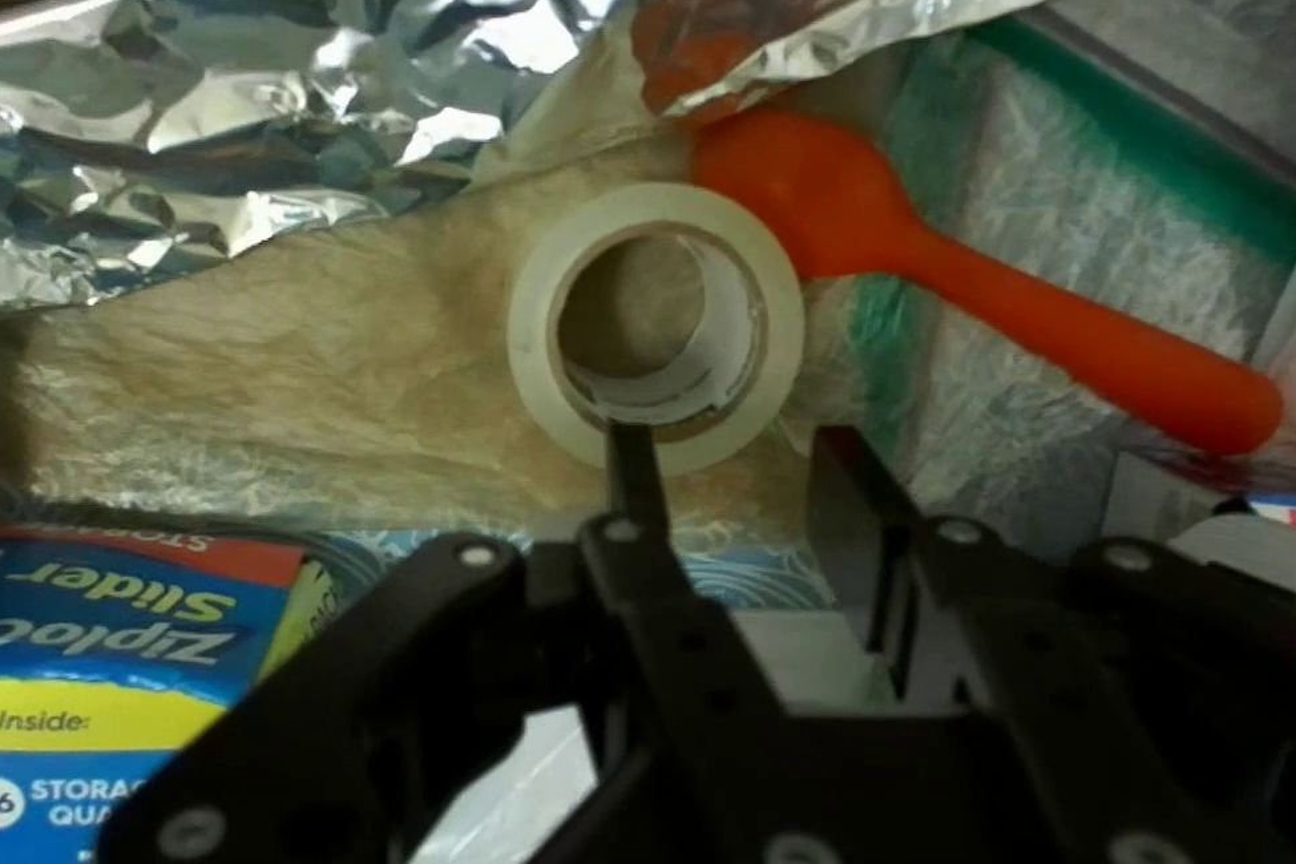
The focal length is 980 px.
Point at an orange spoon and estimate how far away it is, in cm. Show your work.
Location: (1024, 305)
Opposite edges: (702, 130), (1246, 454)
Size in the image = √((1246 − 702)² + (454 − 130)²) = 633 px
True size ≈ 15.7 cm
Distance from the camera = focal length × true size / size in the image = 980 × 15.7 / 633 = 24.3 cm
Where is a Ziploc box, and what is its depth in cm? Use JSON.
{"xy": [1, 693], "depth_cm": 17.8}
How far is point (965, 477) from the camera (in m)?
0.25
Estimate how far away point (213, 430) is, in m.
0.24
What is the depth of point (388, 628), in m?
0.11
